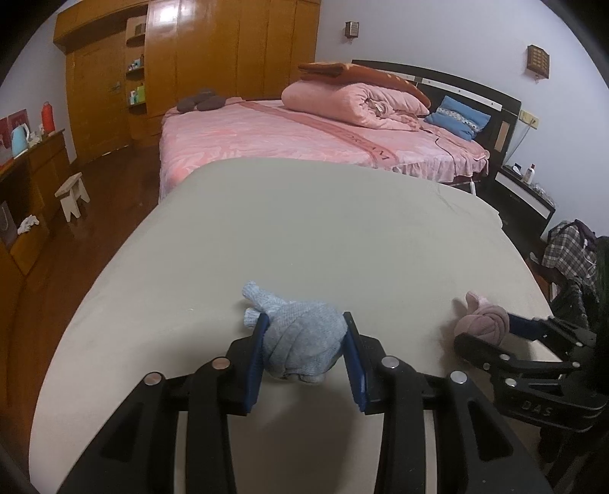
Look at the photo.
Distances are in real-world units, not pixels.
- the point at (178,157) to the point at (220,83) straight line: 255cm
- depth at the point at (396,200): 31cm
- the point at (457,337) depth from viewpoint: 14cm
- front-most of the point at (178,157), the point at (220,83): the point at (178,157)
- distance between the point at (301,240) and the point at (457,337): 16cm
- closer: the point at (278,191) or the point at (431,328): the point at (431,328)
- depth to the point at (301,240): 23cm
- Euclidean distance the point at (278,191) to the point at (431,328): 24cm
